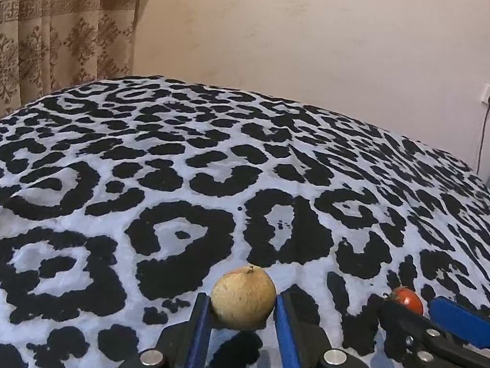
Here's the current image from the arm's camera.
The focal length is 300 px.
Horizontal centring requires the leopard-print cloth @ 149,207 to move toward the right.
depth from camera, the leopard-print cloth @ 149,207 vs the round tan fruit @ 243,303: farther
Since the leopard-print cloth @ 149,207 won't move, the round tan fruit @ 243,303 must go to the left in the image to meet it.
In this shot, the vertical image direction of the leopard-print cloth @ 149,207 with respect to the round tan fruit @ 243,303 is up.
